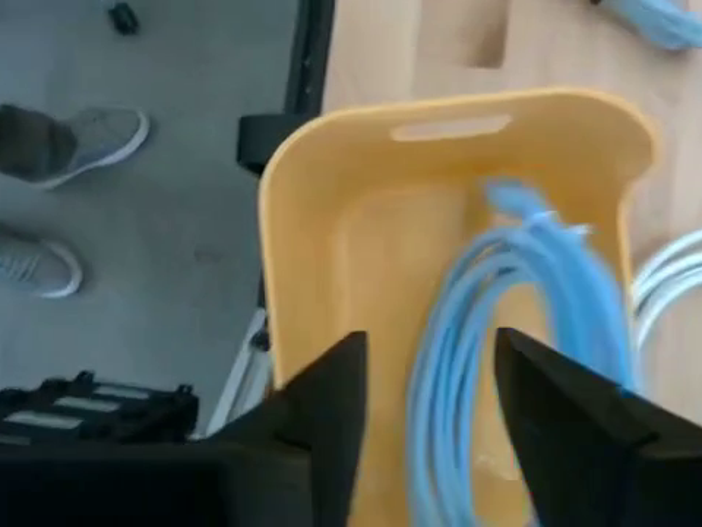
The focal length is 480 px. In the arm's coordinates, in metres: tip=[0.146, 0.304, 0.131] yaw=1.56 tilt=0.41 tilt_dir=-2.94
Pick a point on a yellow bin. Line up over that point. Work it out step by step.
Yellow bin: at (340, 220)
Going straight down, the gripper lands at: (428, 316)
Gap right in the picture ~ -0.042 m
Gap up in the picture ~ 0.046 m
Picture right, in the arm's axes = (cos(yaw), sin(yaw)) = (cos(1.56), sin(1.56)) = (0.011, 1.000)
Picture up, in the arm's axes = (-sin(yaw), cos(yaw)) = (-1.000, 0.011)
Move = gap right * picture right + gap up * picture up = -0.042 * (0.011, 1.000) + 0.046 * (-1.000, 0.011) = (-0.046, -0.041) m
Goal = tip + move = (0.146, 0.304) + (-0.046, -0.041) = (0.100, 0.263) m
Distance to move = sqrt((-0.046)**2 + (-0.041)**2) = 0.062 m
Lined up to begin with (within 0.02 m)? 0.062 >= 0.02, so no
